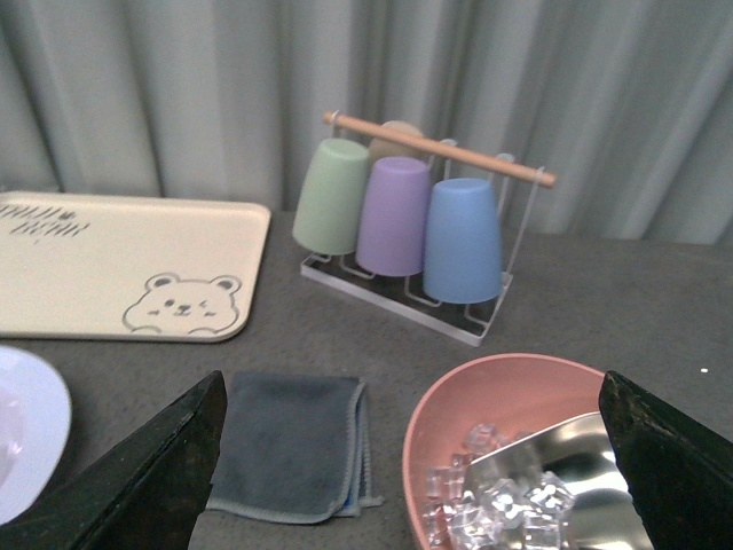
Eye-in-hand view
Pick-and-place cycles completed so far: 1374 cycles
nearer the camera? the surface at (394, 450) or the surface at (124, 301)
the surface at (394, 450)
How much extra depth does the surface at (569, 53) have over the pink bowl near (458, 401)? No need to be exact.
approximately 264 mm
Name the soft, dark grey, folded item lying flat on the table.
A folded cloth
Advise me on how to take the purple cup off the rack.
Grip it gently around its sides and lift it straight up off its prong without knocking the cups beside it.
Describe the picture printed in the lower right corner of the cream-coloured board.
It is a black line drawing of a winking bear's face.
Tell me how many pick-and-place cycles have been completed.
So far, 1374 cycles have been completed.
I need to know: is the surface at (422, 418) nearer the camera than the surface at (202, 190) is? Return a boolean.
true
whats closer to the camera the surface at (45, 509) or the surface at (687, 328)
the surface at (45, 509)
